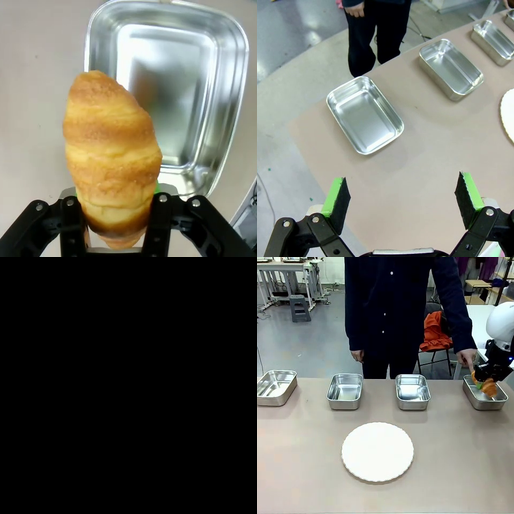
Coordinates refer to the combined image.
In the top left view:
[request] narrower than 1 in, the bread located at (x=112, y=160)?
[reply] no
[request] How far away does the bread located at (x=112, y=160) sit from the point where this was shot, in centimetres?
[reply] 9.0
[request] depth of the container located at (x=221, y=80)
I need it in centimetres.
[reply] 16.6
